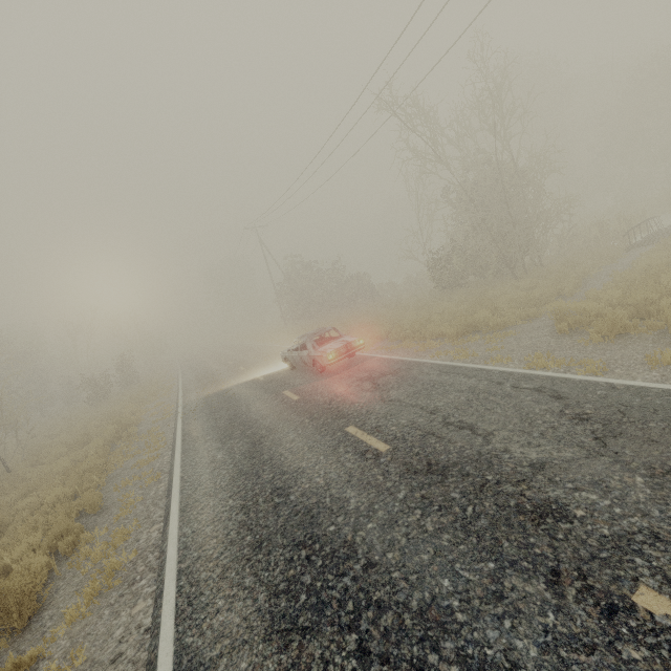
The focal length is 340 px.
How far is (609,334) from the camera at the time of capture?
25.2ft

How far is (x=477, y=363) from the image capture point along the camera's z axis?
8758mm

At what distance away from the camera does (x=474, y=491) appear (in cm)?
412

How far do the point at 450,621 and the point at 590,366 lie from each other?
549 centimetres

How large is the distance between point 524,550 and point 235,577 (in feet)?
11.1

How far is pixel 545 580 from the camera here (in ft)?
9.39

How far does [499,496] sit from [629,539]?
3.86 ft

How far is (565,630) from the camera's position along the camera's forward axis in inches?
97.7

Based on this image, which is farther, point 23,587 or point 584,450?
point 23,587

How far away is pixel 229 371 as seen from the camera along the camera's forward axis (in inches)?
806

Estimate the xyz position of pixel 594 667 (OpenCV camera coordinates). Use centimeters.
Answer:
(173, 221, 224)

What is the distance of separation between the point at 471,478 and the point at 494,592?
154 cm

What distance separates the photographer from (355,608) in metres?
3.23

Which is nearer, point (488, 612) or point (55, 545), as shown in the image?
point (488, 612)

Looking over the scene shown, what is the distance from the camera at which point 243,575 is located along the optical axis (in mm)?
4191

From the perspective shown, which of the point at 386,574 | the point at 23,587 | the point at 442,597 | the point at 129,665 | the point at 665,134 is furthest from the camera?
the point at 665,134

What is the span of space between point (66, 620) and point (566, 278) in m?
17.8

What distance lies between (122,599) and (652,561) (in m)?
6.34

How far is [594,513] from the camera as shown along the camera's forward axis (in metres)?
3.30

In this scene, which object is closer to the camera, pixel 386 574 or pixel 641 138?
pixel 386 574

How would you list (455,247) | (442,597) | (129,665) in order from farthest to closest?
(455,247), (129,665), (442,597)

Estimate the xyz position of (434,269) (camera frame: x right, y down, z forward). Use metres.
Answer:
(6.09, -4.03, 20.61)
